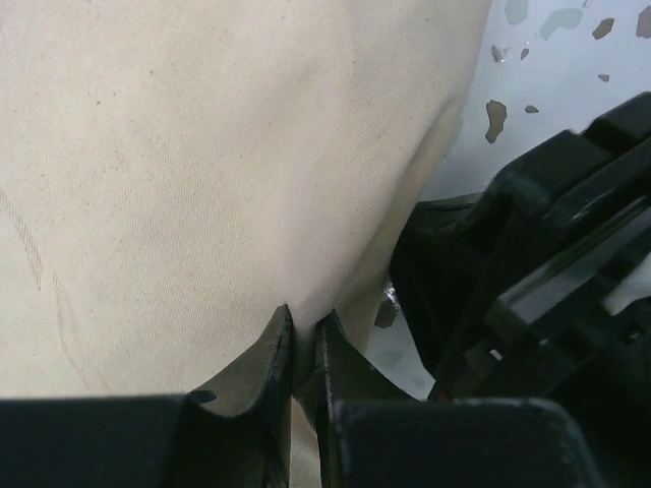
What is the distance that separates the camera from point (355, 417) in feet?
0.13

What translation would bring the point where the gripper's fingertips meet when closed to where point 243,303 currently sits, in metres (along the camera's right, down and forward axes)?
(-0.029, 0.000, 0.021)

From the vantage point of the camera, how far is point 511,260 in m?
0.08

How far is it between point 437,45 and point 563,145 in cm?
6.9

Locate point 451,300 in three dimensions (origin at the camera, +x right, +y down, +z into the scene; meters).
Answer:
(0.042, 0.019, 0.138)

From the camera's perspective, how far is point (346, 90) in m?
0.12

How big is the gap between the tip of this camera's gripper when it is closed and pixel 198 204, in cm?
7.0

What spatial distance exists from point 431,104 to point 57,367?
0.21 metres

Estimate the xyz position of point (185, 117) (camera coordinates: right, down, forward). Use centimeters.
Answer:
(-6.5, -5.7, 17.4)

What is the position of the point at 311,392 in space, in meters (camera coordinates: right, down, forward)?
(-0.007, 0.048, 0.130)

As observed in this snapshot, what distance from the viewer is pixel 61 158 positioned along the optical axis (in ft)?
0.60

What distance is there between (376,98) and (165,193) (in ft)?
0.34

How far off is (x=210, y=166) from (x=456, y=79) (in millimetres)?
105

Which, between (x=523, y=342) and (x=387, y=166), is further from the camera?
(x=387, y=166)

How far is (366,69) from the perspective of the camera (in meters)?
0.12

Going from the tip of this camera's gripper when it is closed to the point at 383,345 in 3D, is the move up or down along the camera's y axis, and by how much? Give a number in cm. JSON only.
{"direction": "down", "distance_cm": 2.7}

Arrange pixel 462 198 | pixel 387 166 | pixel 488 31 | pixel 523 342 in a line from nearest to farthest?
pixel 523 342 < pixel 387 166 < pixel 462 198 < pixel 488 31

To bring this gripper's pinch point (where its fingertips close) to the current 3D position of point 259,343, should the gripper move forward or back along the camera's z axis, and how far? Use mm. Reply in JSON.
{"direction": "back", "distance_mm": 42}

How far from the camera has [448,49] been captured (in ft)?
0.43

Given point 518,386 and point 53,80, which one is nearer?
point 518,386

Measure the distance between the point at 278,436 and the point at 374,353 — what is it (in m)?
0.12

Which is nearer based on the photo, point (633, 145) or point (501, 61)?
point (633, 145)

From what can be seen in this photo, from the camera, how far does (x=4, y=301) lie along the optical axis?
7.65 inches

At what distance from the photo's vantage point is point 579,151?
78 mm

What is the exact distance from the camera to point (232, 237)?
0.558 ft

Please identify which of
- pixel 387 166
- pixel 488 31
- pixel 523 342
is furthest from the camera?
pixel 488 31

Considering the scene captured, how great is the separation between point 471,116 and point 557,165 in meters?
0.12
